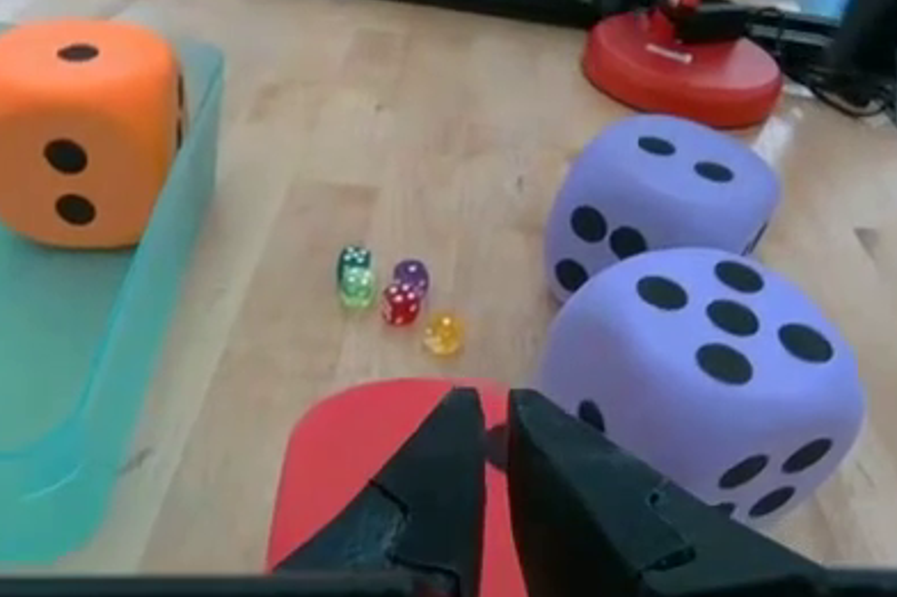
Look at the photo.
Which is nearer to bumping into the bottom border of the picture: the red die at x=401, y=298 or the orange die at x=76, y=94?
the red die
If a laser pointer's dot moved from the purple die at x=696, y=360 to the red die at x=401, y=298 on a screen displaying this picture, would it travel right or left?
left
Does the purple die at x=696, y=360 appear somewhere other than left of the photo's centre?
yes
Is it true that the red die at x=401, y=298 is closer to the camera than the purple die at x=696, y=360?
no
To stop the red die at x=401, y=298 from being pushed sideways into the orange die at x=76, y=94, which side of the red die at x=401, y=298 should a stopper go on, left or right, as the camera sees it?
left
